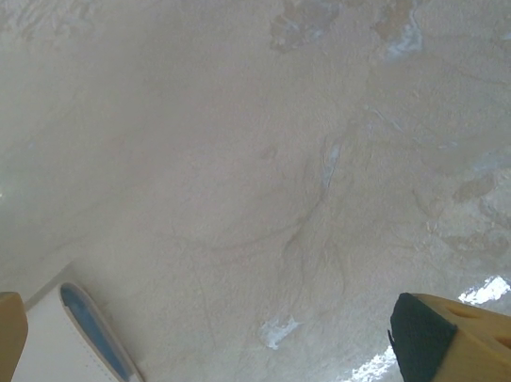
- fingertips to the card holder at (73,354), forward component along the gripper's axis only? Tell me briefly.
- About 6.6 centimeters along the axis.
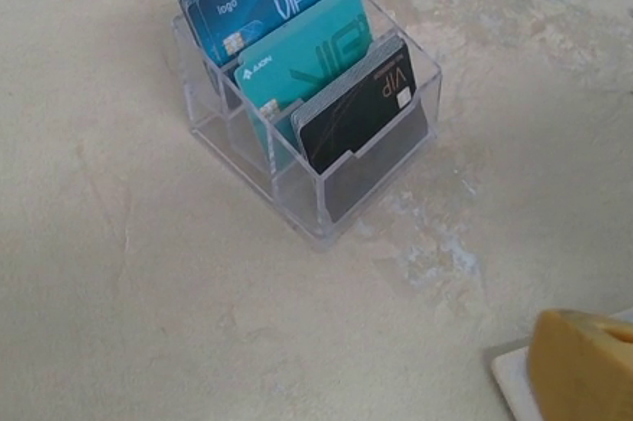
- fingertips to the card holder at (294,103), forward component along the gripper's axis only? Tell me briefly.
- About 17.0 centimeters along the axis.
